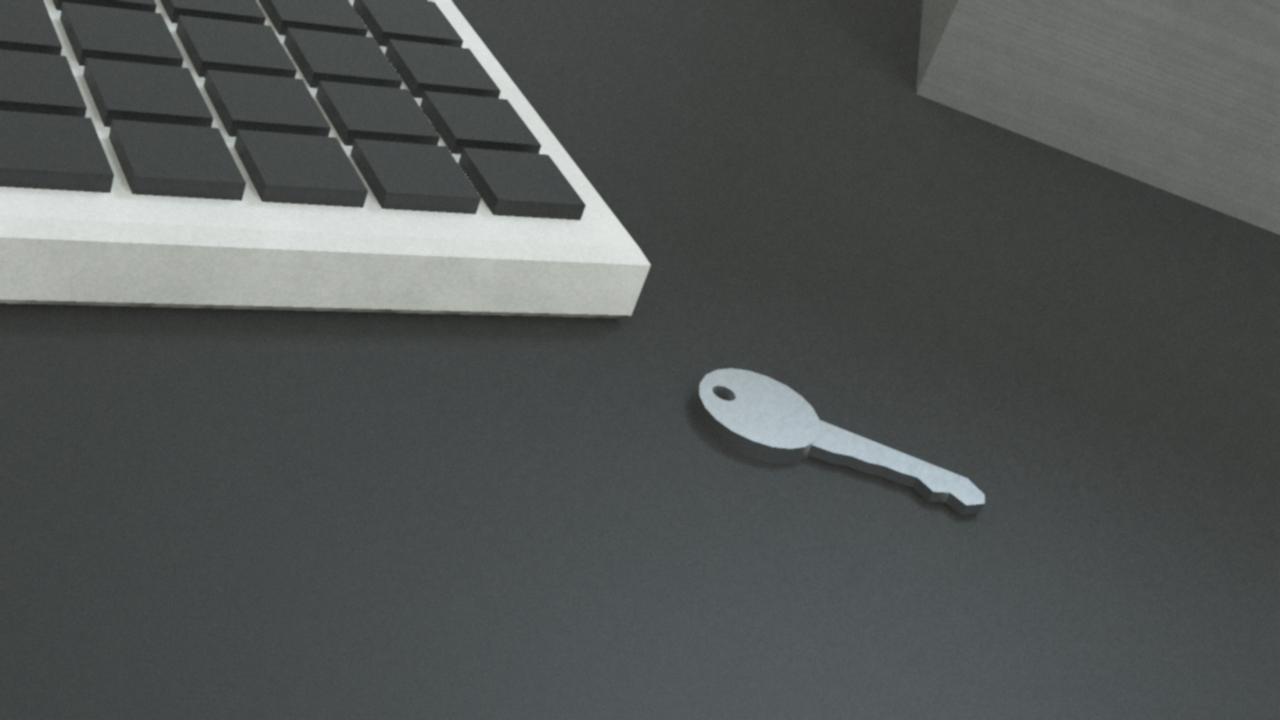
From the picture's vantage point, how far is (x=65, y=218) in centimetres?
23.5

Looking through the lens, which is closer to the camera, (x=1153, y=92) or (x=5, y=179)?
(x=5, y=179)

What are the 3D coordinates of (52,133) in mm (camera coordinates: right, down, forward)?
(-83, -32, 246)

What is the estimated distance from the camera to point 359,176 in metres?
0.265

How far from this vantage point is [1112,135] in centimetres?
42.7

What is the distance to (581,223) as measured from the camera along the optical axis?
283mm

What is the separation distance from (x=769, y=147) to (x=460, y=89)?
0.090 metres

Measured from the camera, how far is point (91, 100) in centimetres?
26.3

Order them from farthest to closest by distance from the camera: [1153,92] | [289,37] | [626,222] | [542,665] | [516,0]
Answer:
[1153,92] → [516,0] → [626,222] → [289,37] → [542,665]

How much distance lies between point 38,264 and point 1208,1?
0.285 meters

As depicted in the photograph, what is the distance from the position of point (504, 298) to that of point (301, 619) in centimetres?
8.1

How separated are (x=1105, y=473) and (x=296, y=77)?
0.154 metres

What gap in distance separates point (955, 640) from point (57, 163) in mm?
142

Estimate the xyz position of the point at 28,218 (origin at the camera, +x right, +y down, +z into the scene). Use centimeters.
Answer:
(-8.2, -1.9, 23.2)

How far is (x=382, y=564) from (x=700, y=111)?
181mm

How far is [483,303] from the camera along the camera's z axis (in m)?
0.273

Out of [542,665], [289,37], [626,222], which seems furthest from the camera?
[626,222]

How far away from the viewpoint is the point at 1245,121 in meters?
0.420

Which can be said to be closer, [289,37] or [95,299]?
[95,299]

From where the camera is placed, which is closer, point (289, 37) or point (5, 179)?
point (5, 179)

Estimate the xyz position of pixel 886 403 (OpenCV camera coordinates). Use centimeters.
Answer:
(4.2, 0.7, 29.6)

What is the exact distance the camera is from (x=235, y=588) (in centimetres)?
20.7

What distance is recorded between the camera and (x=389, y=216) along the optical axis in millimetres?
264
